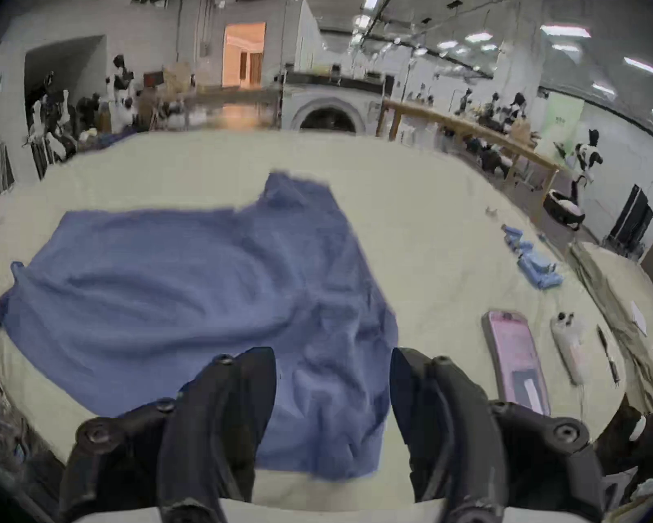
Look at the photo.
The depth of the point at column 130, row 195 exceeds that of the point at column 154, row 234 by 0.086 m.
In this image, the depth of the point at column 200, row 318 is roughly 0.219 m.
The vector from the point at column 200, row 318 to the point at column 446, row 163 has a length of 0.920 m.
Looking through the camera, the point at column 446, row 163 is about 0.764 m away.
